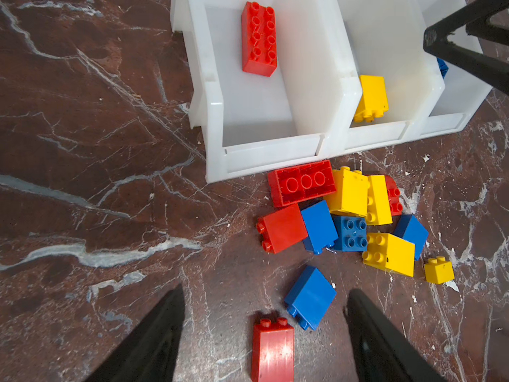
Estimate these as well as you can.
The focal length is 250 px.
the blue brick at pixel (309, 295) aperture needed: 3.7 cm
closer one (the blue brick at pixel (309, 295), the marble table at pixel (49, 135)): the marble table
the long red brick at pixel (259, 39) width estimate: 3.4 cm
